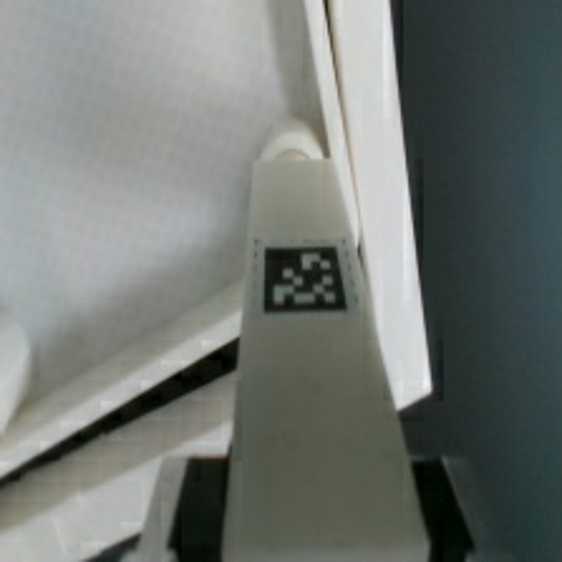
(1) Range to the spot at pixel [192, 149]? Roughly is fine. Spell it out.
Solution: One hundred eighty-nine millimetres.
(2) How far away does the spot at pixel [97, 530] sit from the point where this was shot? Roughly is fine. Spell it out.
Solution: Two hundred four millimetres.
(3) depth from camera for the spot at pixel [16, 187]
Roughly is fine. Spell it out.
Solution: One hundred ninety-four millimetres.
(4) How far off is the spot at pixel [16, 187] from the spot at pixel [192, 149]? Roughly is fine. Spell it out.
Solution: Eighty-seven millimetres.
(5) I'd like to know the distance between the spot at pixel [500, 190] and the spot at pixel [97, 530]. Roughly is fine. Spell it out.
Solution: Two hundred twenty-four millimetres.
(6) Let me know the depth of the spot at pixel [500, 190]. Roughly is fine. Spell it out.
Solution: One hundred ninety-seven millimetres.
